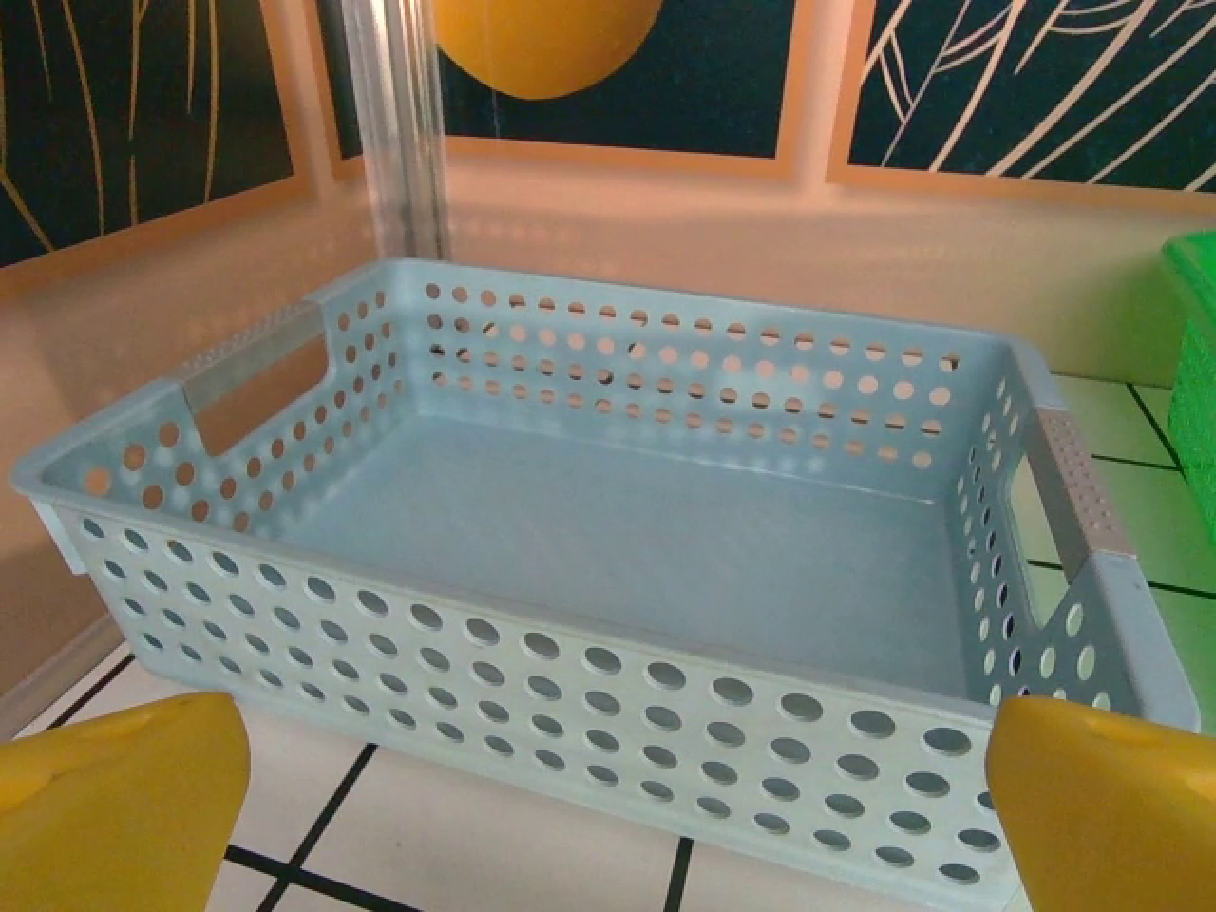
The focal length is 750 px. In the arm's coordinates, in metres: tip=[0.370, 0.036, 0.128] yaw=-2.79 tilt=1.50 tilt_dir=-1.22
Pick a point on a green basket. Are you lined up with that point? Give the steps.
Green basket: pixel (1188, 255)
Spot straight below the gripper: below the picture
Error right in the picture ~ 0.281 m
Error up in the picture ~ 0.303 m
Picture right, in the arm's axes = (cos(yaw), sin(yaw)) = (cos(-2.79), sin(-2.79)) = (-0.939, -0.344)
Picture up, in the arm's axes = (-sin(yaw), cos(yaw)) = (0.344, -0.939)
Move = error right * picture right + error up * picture up = 0.281 * (-0.939, -0.344) + 0.303 * (0.344, -0.939) = (-0.160, -0.381) m
Goal = tip + move = (0.370, 0.036) + (-0.160, -0.381) = (0.210, -0.345) m
Length of the move = sqrt((-0.160)**2 + (-0.381)**2) = 0.413 m
Lined up (within 0.02 m)? 0.413 >= 0.02, so no
